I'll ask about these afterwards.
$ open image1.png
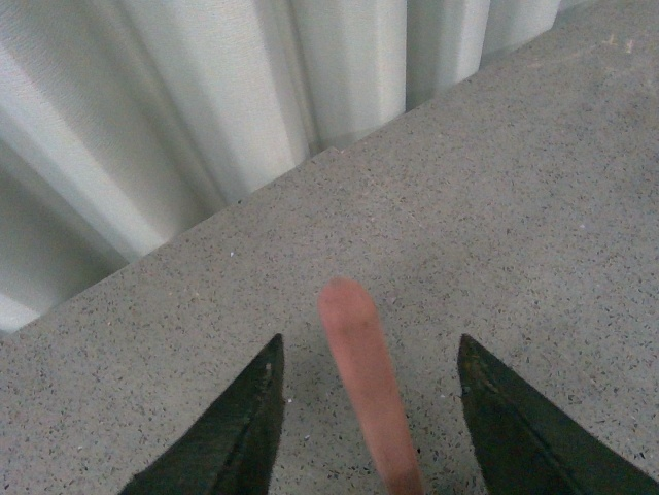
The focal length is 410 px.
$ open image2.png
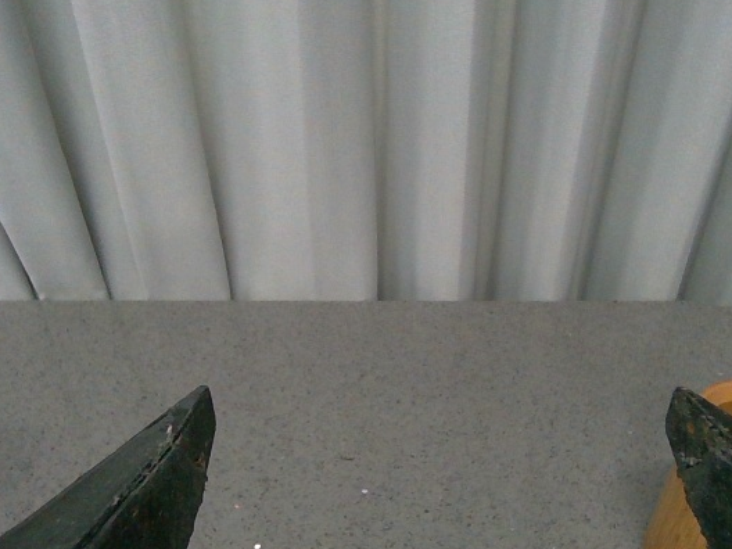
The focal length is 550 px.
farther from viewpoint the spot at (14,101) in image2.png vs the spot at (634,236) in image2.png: the spot at (634,236) in image2.png
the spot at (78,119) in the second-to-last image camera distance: 9.9 in
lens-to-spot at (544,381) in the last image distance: 20.3 in
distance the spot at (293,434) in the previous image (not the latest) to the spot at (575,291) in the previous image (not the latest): 8.1 in
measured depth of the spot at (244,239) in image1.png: 13.2 in
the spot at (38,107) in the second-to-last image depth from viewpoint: 9.3 in
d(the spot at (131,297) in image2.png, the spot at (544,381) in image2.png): 18.6 in
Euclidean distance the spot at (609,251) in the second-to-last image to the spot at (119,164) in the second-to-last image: 13.8 in
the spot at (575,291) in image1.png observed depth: 10.7 in
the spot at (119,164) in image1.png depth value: 11.3 in
